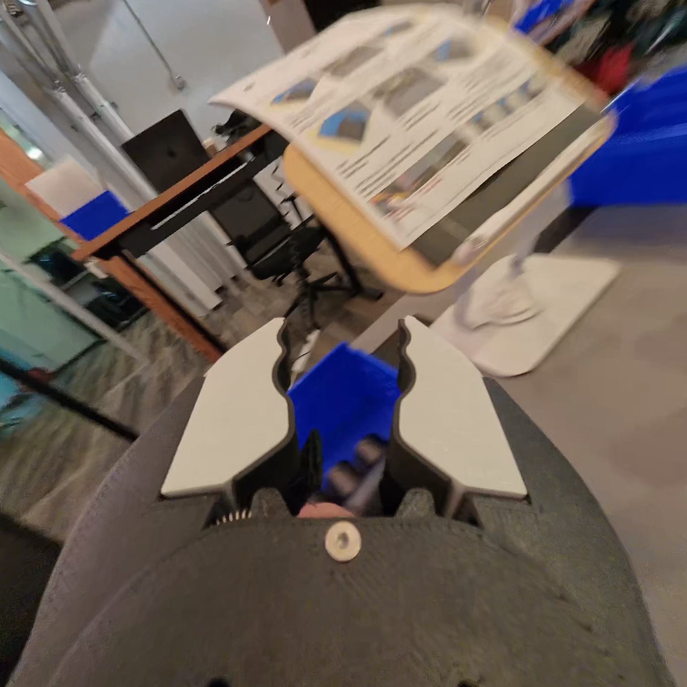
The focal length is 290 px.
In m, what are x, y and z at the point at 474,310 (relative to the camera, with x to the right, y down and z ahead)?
(0.204, -0.051, 0.449)

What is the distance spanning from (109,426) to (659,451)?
176.6 cm

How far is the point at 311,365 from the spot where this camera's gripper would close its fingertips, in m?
1.77

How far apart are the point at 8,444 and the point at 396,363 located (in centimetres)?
596.7

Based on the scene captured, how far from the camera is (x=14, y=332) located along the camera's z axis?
174.11 inches

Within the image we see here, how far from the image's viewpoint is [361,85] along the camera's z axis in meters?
0.33

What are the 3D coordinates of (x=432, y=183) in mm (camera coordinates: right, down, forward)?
(92, -167, 300)

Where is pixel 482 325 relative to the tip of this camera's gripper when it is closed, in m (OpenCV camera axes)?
(0.204, -0.016, 0.283)

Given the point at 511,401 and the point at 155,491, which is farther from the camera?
the point at 511,401

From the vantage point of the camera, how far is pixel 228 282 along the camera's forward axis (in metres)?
4.07

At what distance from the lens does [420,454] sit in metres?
0.07

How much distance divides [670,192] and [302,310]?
7.401 feet

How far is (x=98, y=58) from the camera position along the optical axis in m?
2.93

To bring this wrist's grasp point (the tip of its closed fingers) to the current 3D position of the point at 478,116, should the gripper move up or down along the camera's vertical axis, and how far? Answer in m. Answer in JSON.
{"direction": "up", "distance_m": 0.236}

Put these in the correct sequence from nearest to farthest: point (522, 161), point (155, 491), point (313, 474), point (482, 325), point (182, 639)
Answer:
point (182, 639)
point (155, 491)
point (313, 474)
point (522, 161)
point (482, 325)

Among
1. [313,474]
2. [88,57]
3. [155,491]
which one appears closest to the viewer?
[155,491]

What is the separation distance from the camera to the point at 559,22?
1.92 m

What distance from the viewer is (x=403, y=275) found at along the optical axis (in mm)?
282

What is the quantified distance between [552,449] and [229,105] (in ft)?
1.63

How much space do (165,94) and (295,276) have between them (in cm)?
252.7

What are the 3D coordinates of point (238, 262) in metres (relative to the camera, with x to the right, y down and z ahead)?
(-1.498, -1.160, 4.127)

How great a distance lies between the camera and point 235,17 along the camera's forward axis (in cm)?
334.3

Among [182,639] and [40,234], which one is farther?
[40,234]

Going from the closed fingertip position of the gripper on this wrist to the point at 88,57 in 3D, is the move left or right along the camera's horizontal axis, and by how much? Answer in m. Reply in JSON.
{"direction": "left", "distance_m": 2.555}

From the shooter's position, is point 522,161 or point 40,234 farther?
point 40,234

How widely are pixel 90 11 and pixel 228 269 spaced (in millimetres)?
2668

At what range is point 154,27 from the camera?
304.8 cm
